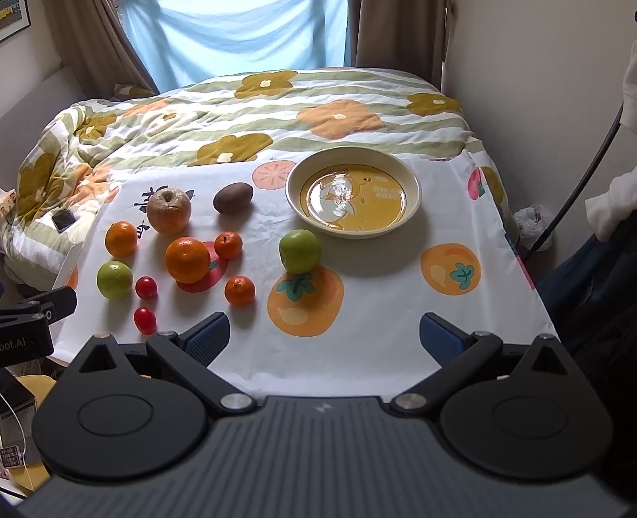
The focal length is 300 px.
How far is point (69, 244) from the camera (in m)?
0.665
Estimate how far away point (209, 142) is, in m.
0.950
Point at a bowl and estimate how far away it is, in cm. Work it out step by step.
Position in the image: (348, 191)
Opposite edges: (285, 192), (421, 192)
Span in the image = 421 − 285 = 136 px
True span ≈ 20.1 cm
Depth = focal length × true span / span in the image = 300 × 20.1 / 136 = 44.3 cm
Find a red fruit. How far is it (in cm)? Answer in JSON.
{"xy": [144, 286], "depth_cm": 34.7}
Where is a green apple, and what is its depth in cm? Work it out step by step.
Position in the image: (299, 247)
Opposite edges: (300, 229), (300, 273)
Span in the image = 273 − 229 = 44 px
True span ≈ 5.3 cm
Depth = focal length × true span / span in the image = 300 × 5.3 / 44 = 36.1 cm
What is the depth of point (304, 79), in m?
1.191
